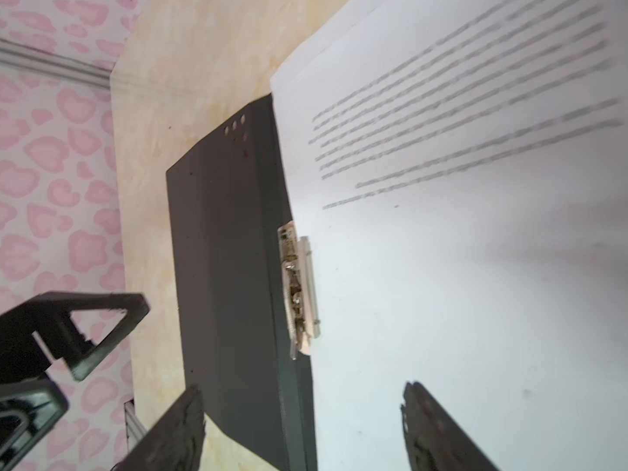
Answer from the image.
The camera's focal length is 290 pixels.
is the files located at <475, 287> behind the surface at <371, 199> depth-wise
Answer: No
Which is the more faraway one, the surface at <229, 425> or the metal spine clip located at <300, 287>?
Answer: The surface at <229, 425>
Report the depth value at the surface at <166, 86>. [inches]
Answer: 15.9 inches
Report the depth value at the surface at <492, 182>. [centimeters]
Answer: 13.5 centimeters
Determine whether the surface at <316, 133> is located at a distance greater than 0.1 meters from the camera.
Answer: Yes
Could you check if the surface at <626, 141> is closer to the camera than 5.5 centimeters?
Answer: No
